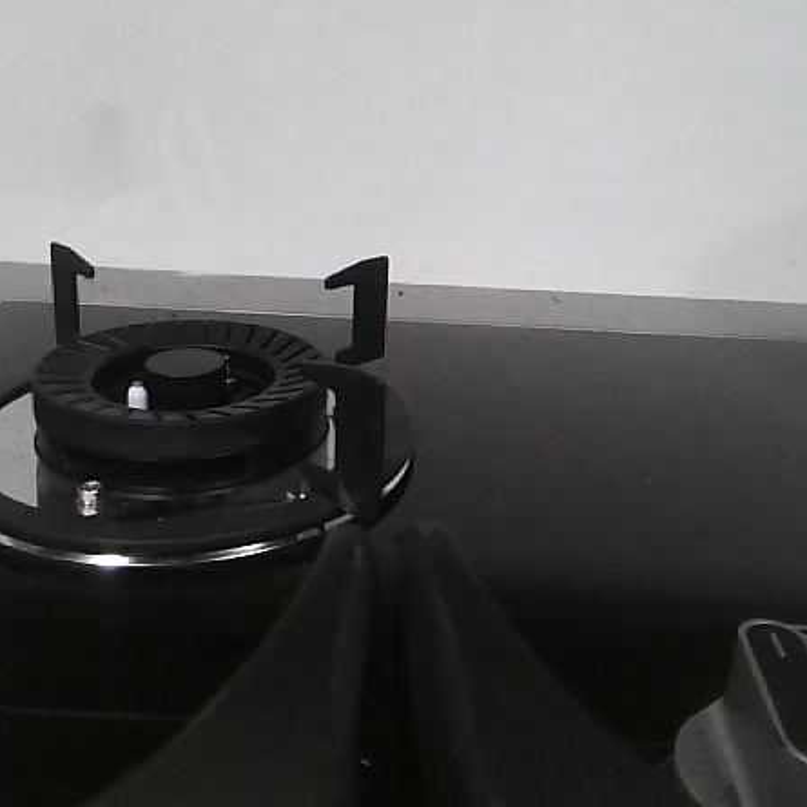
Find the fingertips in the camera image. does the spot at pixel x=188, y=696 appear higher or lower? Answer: Lower.
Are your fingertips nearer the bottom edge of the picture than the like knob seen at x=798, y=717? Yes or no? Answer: No.
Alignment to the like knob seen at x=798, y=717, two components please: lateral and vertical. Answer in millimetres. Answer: 79 to the right; 57 down
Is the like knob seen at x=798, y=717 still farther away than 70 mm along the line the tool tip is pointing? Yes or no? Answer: No.
